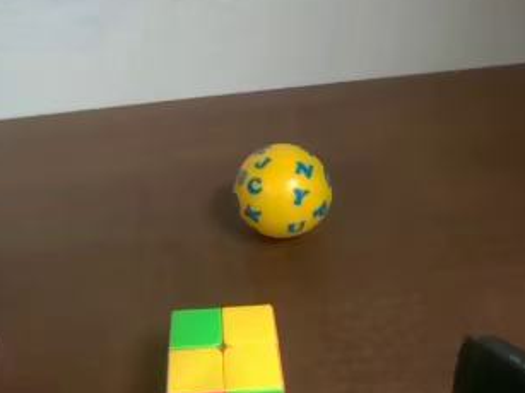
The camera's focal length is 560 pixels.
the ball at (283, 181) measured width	6.3 centimeters.
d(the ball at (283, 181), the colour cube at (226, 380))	15.1 centimeters.
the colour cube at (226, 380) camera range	23.3 centimeters.
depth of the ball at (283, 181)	35.6 centimeters.
